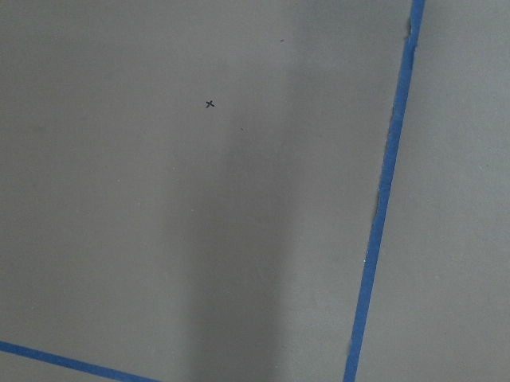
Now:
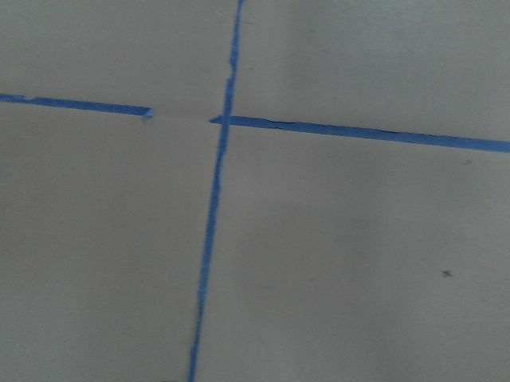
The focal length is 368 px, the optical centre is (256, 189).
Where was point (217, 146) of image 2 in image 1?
out of view
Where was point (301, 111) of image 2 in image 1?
out of view
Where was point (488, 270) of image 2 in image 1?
[248, 102]
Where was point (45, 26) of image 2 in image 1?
out of view
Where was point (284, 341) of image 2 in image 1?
[54, 184]
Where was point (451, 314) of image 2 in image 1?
[212, 148]
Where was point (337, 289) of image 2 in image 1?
[106, 127]
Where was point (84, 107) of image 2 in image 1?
out of view
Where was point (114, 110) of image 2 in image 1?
out of view
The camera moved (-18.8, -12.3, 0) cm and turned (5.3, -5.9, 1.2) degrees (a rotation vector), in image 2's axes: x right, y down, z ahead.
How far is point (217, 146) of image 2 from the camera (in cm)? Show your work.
In image 1: out of view, so can't triangulate
Depth by eye ≈ 40.5 cm
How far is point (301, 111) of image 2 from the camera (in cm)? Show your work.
In image 1: out of view, so can't triangulate
Depth by eye ≈ 38.5 cm
